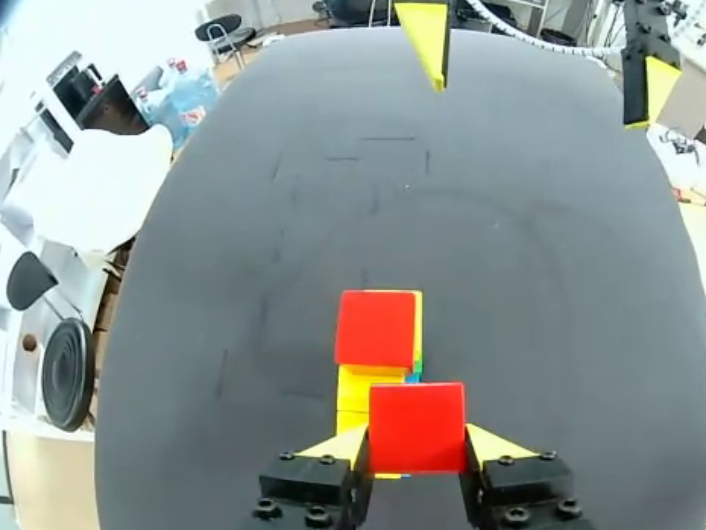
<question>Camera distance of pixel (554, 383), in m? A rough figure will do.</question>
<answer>around 0.20 m</answer>
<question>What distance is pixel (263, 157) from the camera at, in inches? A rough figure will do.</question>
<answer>around 14 in</answer>
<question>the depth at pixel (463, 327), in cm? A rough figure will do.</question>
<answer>around 23 cm</answer>
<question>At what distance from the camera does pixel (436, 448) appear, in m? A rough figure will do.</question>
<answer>around 0.09 m</answer>
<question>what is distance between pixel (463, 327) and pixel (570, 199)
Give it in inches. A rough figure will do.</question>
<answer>around 7 in</answer>
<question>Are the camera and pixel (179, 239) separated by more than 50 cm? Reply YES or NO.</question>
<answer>NO</answer>
